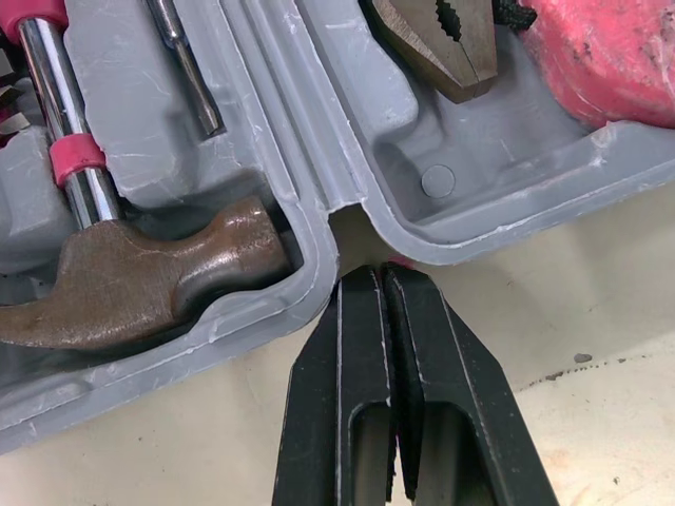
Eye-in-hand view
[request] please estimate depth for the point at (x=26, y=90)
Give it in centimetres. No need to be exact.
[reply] 10
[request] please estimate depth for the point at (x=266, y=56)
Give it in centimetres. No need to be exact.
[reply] 9
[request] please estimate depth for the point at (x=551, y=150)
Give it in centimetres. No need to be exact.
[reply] 9
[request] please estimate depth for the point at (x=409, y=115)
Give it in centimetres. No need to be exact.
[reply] 9
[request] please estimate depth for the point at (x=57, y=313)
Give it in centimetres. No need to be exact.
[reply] 9
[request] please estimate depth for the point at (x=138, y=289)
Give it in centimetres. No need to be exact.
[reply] 9
